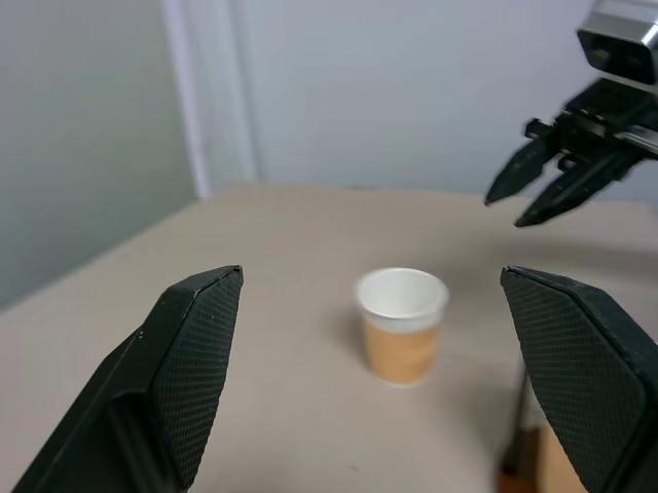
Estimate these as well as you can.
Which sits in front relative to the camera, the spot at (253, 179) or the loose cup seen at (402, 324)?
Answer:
The loose cup seen at (402, 324).
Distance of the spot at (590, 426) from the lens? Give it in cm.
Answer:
6.9 cm.
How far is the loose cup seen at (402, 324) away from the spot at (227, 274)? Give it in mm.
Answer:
237 mm.
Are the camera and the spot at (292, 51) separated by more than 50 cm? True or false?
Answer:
True.
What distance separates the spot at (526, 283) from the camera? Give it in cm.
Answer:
9.2 cm.
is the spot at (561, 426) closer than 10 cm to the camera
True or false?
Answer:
True.
